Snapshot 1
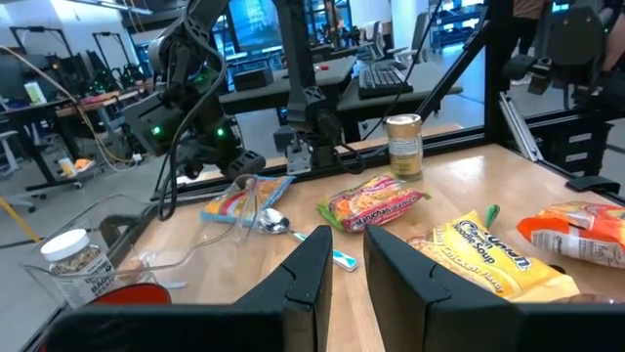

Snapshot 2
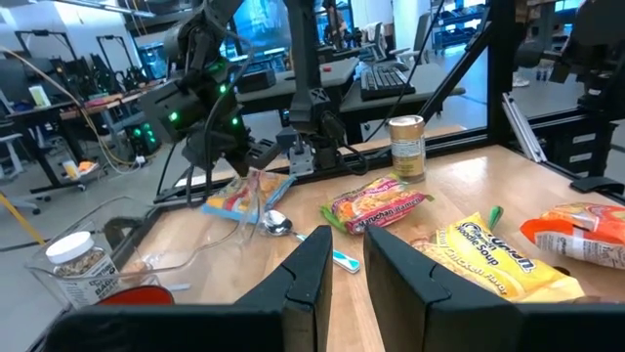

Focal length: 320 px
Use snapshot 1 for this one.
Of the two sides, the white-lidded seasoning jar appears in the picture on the left.
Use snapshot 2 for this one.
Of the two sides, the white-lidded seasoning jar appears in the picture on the left.
